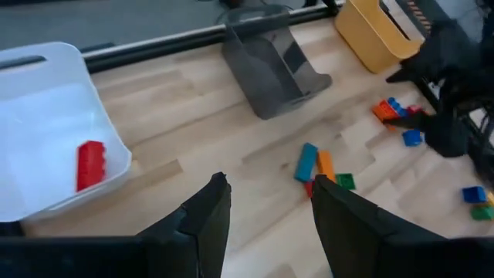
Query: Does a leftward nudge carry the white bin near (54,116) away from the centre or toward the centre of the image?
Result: away from the centre
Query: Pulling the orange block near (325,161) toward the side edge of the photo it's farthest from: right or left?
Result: left
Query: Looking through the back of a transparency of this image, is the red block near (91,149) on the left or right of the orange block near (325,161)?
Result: right
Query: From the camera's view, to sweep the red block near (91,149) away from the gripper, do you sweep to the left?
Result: yes
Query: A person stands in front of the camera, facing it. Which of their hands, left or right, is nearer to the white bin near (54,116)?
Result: right
